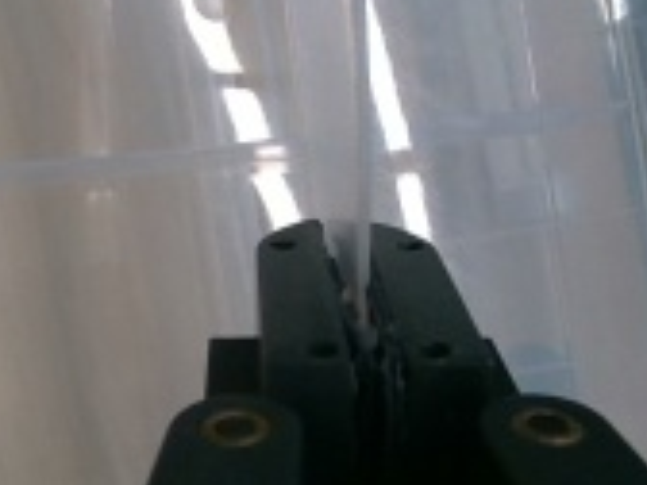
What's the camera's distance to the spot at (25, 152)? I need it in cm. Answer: Roughly 26.5 centimetres.
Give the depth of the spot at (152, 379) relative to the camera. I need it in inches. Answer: Roughly 11.1 inches.
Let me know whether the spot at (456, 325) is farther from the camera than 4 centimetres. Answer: Yes.
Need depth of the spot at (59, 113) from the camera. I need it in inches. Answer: Roughly 10.7 inches.
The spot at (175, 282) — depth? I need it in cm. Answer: Roughly 28.7 centimetres.
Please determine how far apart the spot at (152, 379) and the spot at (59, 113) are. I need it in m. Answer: Roughly 0.094 metres.
